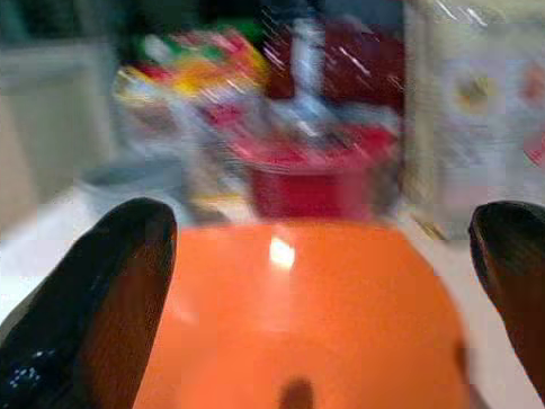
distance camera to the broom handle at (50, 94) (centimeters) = not visible
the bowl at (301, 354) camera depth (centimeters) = 25.1
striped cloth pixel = no striped cloth in this image
